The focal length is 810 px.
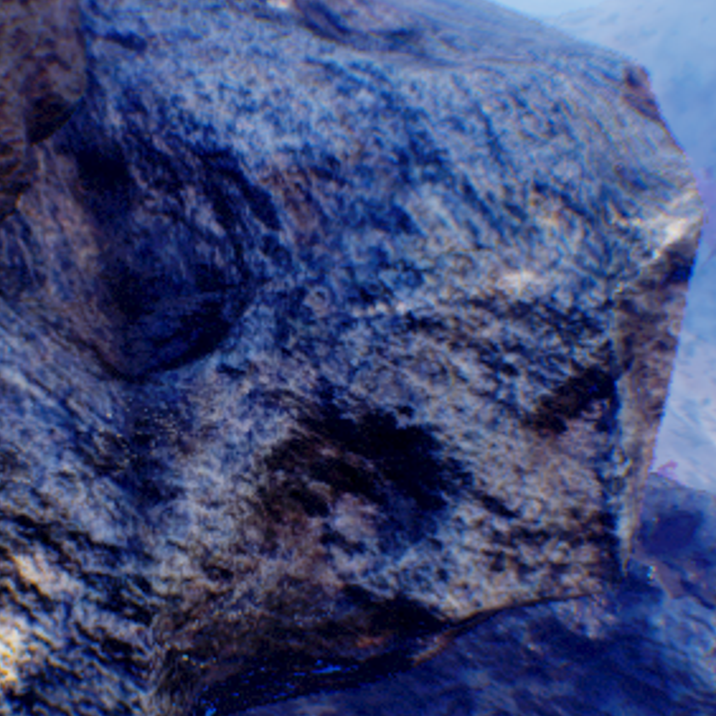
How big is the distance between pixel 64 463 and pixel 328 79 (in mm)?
1587

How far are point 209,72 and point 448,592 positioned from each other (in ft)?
6.10

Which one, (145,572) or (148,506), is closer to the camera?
(145,572)

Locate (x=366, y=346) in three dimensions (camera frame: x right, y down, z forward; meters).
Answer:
(0.01, -0.02, 2.41)

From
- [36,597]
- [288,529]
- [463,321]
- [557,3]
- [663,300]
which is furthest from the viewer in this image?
[557,3]

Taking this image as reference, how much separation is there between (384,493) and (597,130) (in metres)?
1.54

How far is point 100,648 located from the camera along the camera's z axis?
1.81m

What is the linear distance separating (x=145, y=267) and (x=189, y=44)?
35.4 inches

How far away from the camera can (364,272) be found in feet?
7.98

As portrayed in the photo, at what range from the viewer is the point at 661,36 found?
1256 cm

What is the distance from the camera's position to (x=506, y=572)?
8.03 ft

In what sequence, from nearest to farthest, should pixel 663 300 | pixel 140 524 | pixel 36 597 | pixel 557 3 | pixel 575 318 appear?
pixel 36 597 < pixel 140 524 < pixel 575 318 < pixel 663 300 < pixel 557 3

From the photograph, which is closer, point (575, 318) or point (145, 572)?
point (145, 572)

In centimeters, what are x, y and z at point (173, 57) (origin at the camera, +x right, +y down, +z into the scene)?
(-65, -103, 285)

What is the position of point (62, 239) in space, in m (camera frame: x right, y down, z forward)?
(-0.91, -0.35, 2.41)

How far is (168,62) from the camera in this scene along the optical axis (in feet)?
9.25

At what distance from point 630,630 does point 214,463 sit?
2.81m

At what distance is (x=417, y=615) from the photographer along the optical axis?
7.76 ft

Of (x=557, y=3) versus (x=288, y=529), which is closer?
(x=288, y=529)

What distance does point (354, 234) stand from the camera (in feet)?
8.20

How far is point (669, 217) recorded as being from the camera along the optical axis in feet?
9.23

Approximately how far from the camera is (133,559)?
189 cm

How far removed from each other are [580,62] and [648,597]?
2520mm
